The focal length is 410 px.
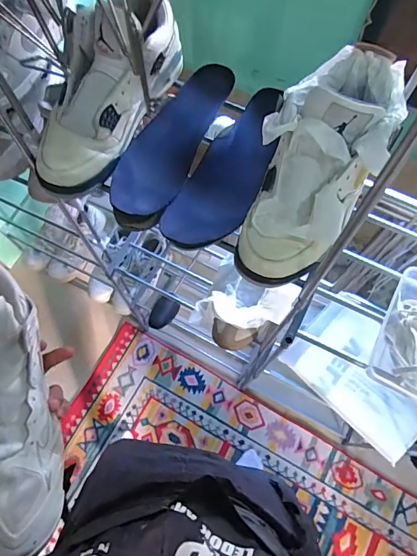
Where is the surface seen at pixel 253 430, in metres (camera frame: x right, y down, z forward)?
(0.161, 0.541, 1.449)

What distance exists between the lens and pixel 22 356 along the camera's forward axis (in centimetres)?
38.8

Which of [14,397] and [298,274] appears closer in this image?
[14,397]

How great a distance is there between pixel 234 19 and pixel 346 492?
1.891 meters

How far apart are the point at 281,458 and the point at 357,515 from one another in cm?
30.1

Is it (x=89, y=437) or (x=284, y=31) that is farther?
(x=284, y=31)

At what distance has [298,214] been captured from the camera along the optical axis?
0.456 meters

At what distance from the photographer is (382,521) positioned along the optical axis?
1.350 metres

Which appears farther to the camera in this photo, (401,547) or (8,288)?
(401,547)

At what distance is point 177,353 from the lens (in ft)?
5.053

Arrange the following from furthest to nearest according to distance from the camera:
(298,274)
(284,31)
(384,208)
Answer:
(284,31) > (384,208) > (298,274)

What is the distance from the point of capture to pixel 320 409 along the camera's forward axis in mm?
1452

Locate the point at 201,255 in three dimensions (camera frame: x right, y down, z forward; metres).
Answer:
(-0.023, -0.072, 1.311)

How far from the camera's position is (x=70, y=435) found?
4.795 feet

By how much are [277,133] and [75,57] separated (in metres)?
0.274

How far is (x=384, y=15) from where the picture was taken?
4.588 ft

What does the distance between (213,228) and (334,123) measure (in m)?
0.177

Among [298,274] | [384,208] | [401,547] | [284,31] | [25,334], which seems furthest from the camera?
[284,31]

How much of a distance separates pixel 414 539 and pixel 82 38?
164.1cm

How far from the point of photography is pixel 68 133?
50.7cm

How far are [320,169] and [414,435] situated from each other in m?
0.799

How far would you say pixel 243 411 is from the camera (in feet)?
4.820

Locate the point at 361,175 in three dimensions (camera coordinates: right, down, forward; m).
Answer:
(0.175, -0.117, 0.467)
